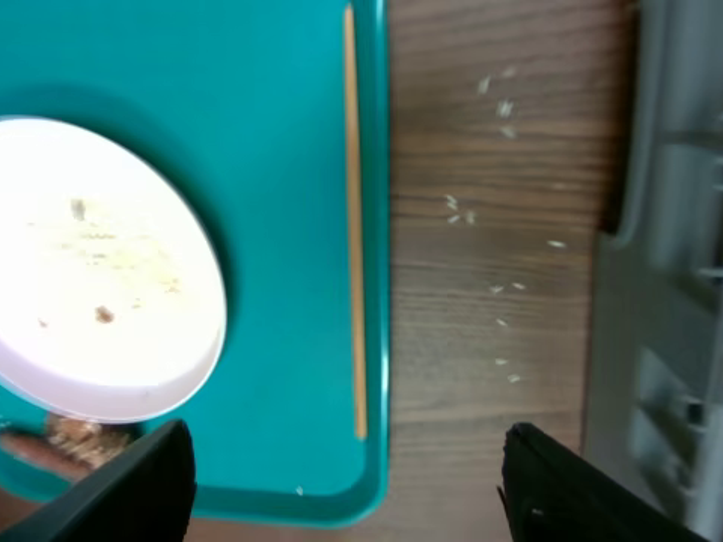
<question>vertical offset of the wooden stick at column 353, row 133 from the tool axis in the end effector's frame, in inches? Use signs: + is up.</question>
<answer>1.3</answer>
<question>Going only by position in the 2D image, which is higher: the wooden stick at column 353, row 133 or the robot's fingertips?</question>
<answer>the wooden stick at column 353, row 133</answer>
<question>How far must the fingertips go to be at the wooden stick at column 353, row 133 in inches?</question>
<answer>6.9</answer>
